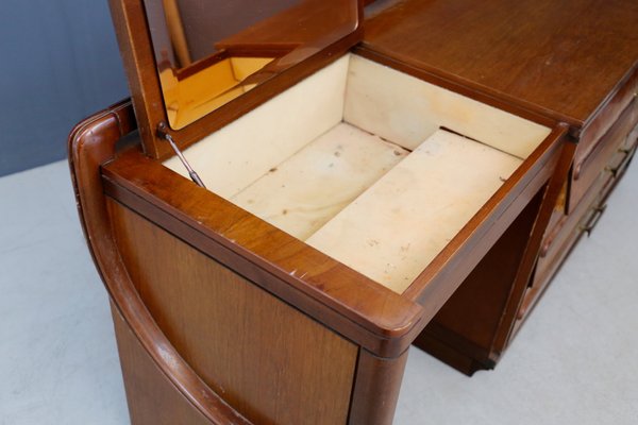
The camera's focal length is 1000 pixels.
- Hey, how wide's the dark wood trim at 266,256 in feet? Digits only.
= 0.2
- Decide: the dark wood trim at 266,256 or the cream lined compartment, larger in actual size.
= cream lined compartment
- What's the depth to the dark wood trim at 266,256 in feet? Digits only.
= 3.9
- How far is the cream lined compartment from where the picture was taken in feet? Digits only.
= 5.3
